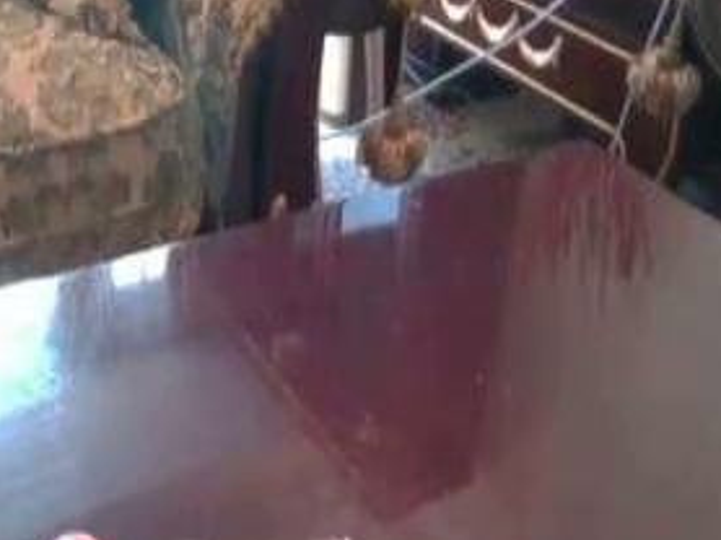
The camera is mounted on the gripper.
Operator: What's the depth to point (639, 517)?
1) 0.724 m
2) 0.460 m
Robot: 2
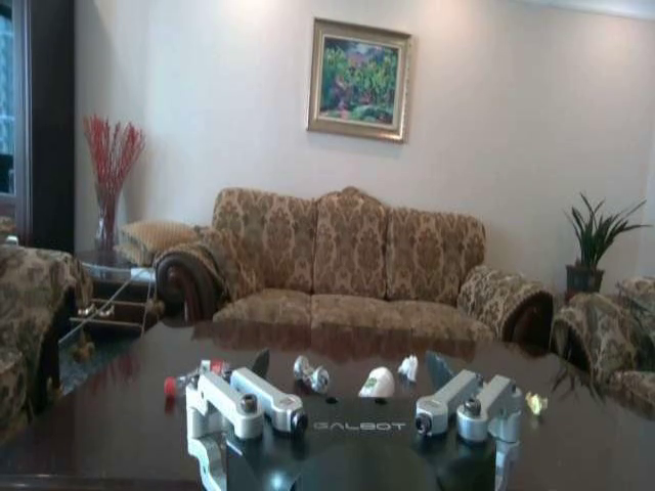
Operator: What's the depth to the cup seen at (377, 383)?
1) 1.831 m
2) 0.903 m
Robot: 2
